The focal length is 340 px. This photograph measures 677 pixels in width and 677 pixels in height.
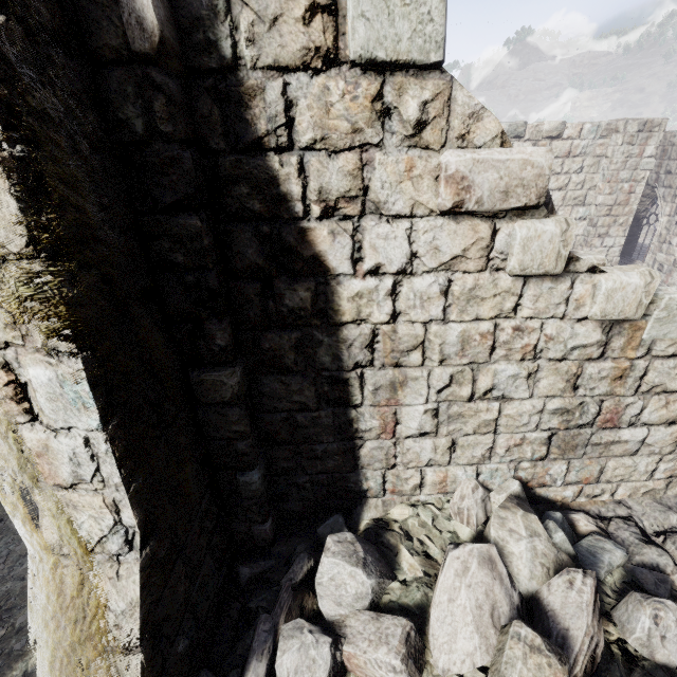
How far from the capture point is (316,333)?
274cm

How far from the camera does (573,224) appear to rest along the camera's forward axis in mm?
2365

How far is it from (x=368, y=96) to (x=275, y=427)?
2.67 m

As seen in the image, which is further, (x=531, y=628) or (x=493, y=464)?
(x=493, y=464)

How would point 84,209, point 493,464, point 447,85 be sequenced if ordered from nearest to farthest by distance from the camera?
point 84,209, point 447,85, point 493,464

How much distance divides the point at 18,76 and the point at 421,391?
3.01 meters

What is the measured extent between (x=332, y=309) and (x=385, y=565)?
7.24ft

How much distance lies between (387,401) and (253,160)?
86.4 inches

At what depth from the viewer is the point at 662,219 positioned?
43.0ft

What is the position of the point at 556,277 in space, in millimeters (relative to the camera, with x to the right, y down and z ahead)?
(1702, -474, 2637)

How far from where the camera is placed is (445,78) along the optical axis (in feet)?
6.61

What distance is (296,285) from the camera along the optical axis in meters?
2.55

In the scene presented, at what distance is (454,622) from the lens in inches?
93.7

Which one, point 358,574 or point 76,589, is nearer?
point 76,589

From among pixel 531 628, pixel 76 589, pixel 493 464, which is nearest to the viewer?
pixel 76 589

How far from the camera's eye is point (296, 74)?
77.7 inches

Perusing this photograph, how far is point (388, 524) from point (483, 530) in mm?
922

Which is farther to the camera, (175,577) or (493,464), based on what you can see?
(493,464)

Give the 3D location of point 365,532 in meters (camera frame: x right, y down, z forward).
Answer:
(0.27, 1.96, 3.42)

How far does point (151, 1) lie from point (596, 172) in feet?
43.5

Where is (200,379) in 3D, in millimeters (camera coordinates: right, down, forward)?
(-1035, 305, 2539)

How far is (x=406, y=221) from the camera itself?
93.9 inches

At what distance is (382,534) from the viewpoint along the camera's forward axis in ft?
10.8
